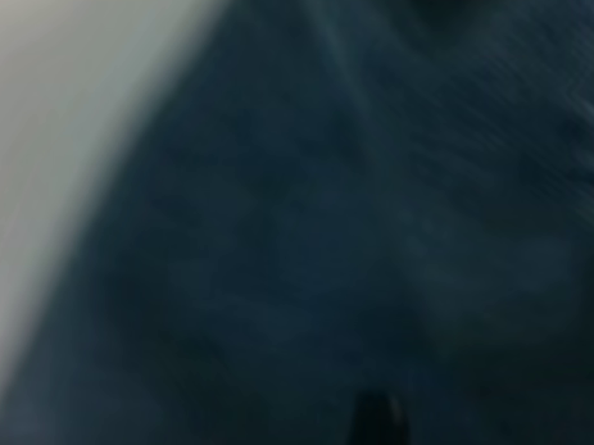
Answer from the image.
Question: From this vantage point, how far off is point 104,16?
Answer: 21.5 centimeters.

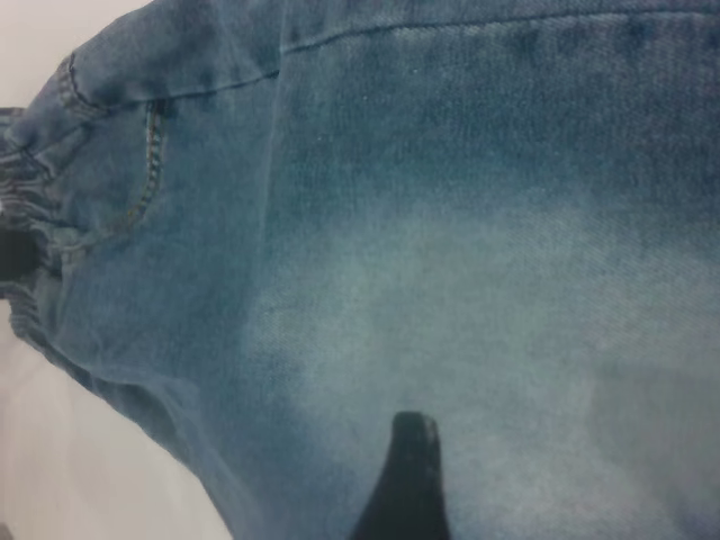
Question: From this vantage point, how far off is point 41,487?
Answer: 44.4 centimeters.

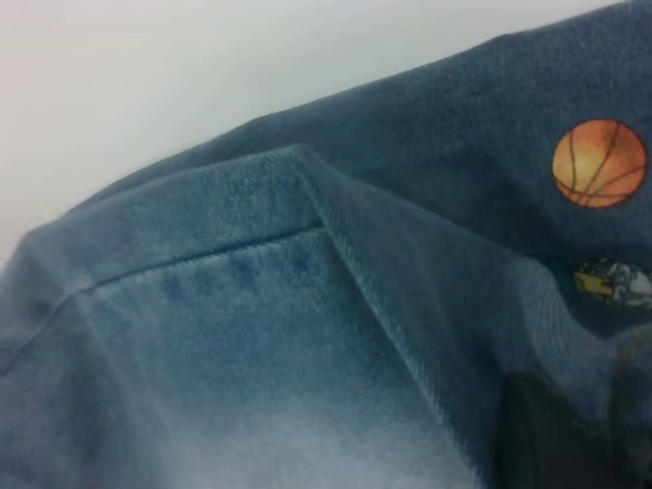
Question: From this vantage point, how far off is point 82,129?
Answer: 40.9 centimeters.

